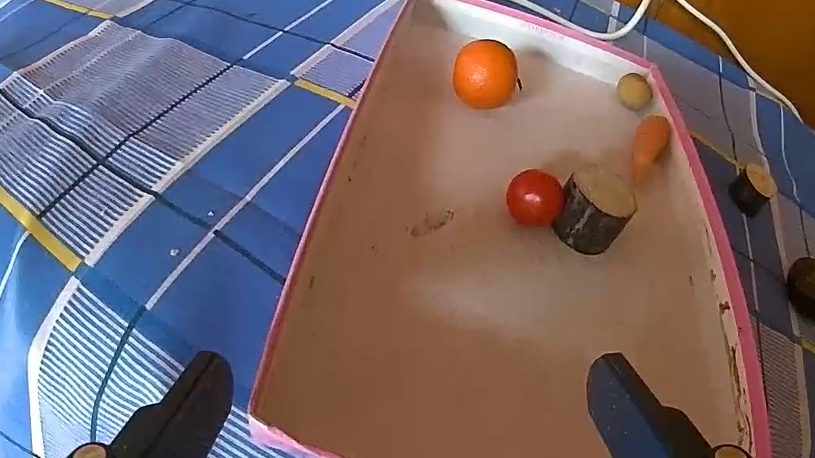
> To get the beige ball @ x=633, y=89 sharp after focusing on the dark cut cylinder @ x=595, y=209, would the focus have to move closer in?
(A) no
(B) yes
(A) no
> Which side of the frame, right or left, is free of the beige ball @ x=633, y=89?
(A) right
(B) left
(B) left
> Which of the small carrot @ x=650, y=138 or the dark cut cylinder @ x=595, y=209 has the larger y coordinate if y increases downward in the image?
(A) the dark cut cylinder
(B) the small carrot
(A) the dark cut cylinder
